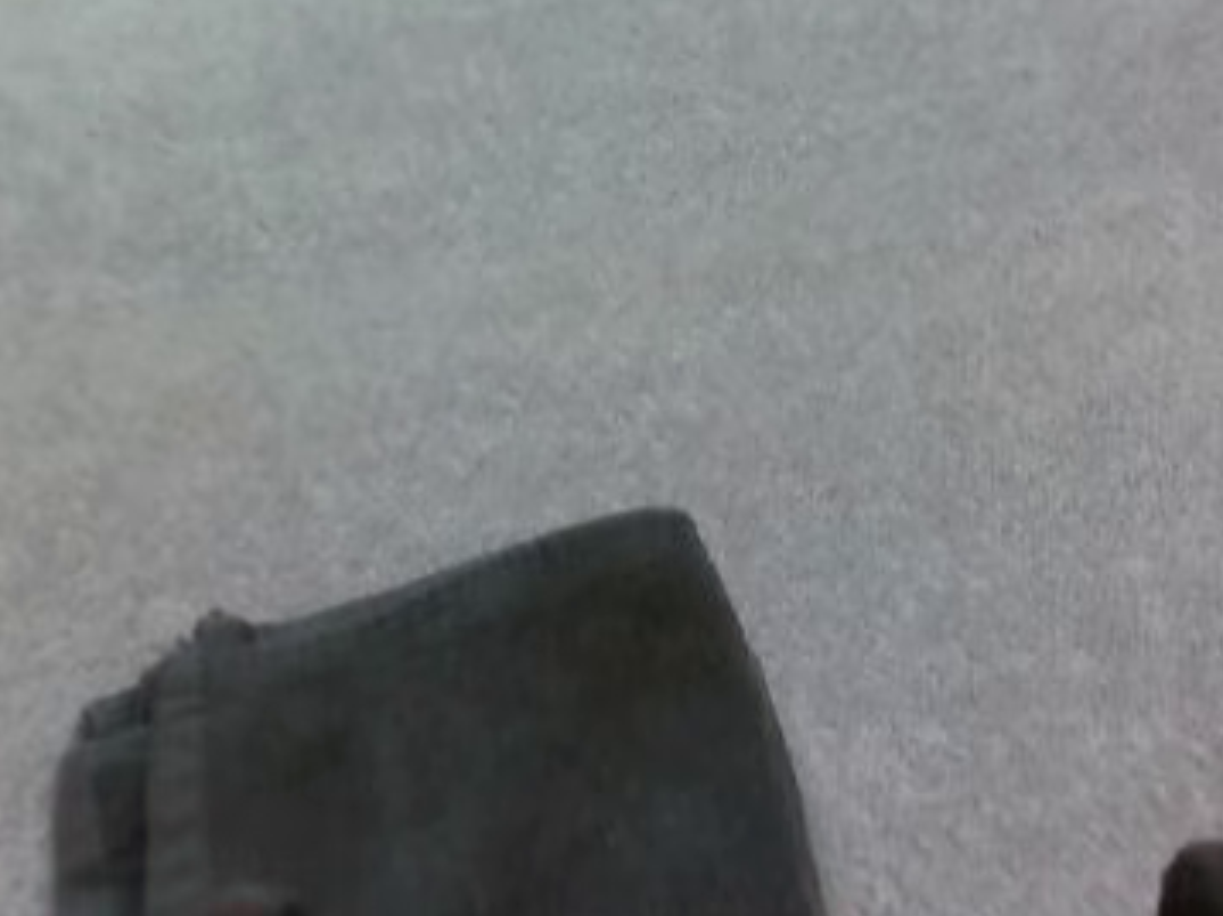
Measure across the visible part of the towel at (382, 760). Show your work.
True size ≈ 14.3 cm
Edges: (63, 760), (790, 760)
Apparent size = 790 - 63 = 727 px
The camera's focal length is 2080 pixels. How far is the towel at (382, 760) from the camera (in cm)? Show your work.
Distance = focal length * true size / apparent size = 2080 * 14.3 / 727 = 40.9 cm
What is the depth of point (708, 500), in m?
0.442
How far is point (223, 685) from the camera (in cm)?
41.1
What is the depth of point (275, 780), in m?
0.399
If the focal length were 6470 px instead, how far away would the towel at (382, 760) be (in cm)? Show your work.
Distance = focal length * true size / apparent size = 6470 * 14.3 / 727 = 127.3 cm
